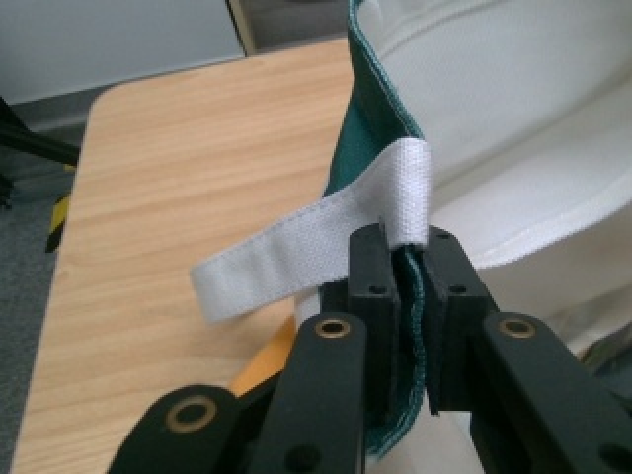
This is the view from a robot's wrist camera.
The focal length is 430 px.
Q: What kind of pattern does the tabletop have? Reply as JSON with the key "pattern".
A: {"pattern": "wood grain"}
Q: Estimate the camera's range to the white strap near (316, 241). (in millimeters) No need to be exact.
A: Around 121 millimetres.
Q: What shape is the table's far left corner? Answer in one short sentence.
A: The corner is rounded.
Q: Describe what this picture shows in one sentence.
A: A black gripper is holding the teal edge of a white fabric item, with a white strap sticking out to the left above a light wooden table.
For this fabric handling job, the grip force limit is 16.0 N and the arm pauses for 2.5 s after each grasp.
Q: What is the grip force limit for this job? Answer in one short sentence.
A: The grip force limit is 16.0 N.
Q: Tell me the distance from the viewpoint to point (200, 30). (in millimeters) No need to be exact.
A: Around 1234 millimetres.
